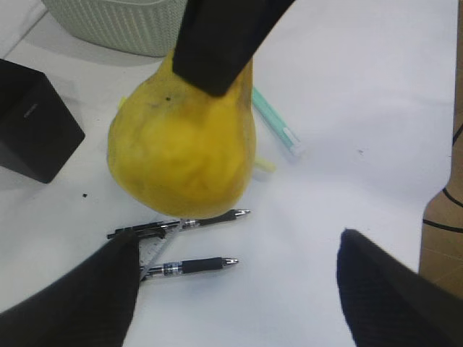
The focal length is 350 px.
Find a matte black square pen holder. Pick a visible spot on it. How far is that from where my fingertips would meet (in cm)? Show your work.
Where the fingertips would meet: at (238, 255), depth: about 12.0 cm
Matte black square pen holder: at (32, 119), depth: about 34.4 cm
Forward = object depth - fingertip depth = 34.4 - 12.0 = 22.4 cm
Right of the fingertips: about -19.3 cm
Down from the fingertips: about -7.2 cm
Distance = sqrt(forward^2 + right^2 + down^2) = sqrt(22.4^2 + (-19.3)^2 + (-7.2)^2) = 30.4 cm
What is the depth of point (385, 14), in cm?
52.5
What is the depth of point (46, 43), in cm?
51.1
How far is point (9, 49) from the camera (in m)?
0.508
